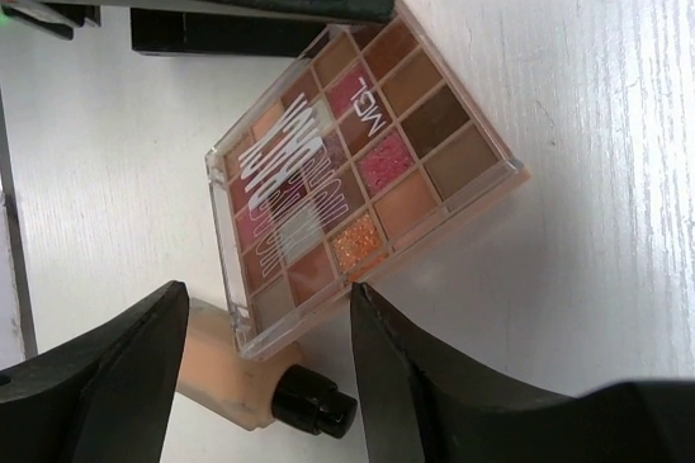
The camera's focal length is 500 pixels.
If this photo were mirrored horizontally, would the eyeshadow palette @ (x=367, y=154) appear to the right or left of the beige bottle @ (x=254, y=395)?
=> left
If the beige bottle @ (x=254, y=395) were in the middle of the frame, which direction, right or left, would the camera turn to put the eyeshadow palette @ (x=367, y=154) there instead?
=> right
